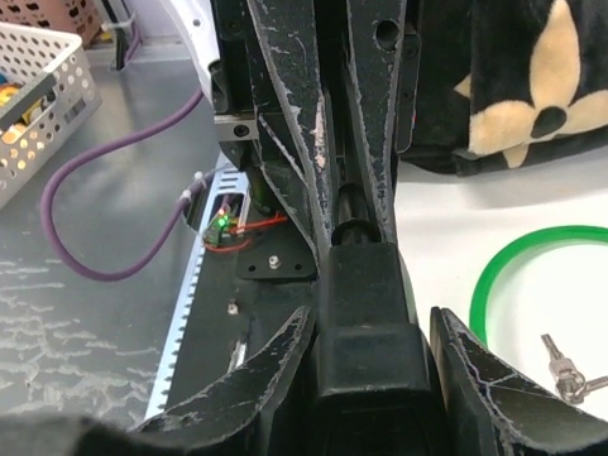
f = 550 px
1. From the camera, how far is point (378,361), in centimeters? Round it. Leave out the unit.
9
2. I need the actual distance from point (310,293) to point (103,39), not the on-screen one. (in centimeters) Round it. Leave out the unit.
52
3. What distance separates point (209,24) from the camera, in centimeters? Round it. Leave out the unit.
43
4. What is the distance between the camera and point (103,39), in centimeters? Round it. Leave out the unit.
79
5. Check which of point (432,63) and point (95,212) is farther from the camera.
point (95,212)
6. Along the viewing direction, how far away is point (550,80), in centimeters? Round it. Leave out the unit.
41
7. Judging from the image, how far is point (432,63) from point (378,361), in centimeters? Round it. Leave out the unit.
41
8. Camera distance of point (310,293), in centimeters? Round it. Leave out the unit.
46
